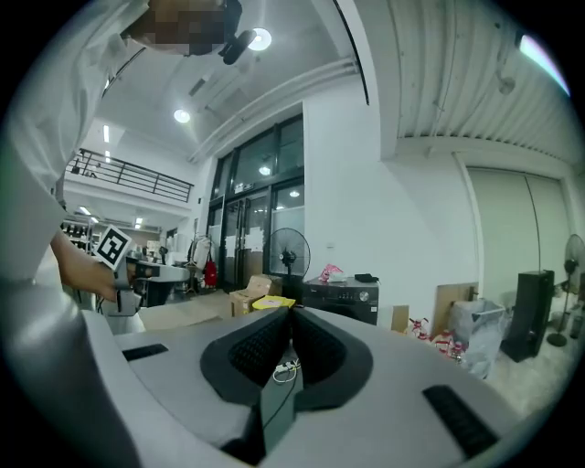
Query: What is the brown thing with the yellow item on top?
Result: It looks like a cardboard box.
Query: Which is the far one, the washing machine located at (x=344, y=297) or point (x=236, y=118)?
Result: Point (x=236, y=118)
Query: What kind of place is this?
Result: It is a large indoor room with white walls and a high ceiling, like a workshop or lab.
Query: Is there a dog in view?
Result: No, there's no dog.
